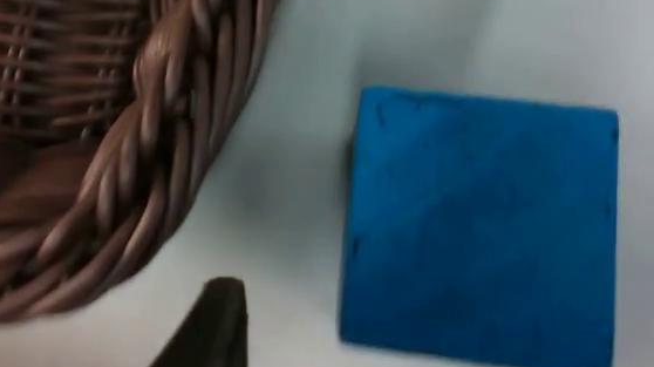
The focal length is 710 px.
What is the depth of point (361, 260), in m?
0.134
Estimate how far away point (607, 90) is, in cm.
18.8
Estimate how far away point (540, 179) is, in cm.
13.5
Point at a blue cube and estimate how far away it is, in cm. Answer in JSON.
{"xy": [478, 230], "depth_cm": 13.3}
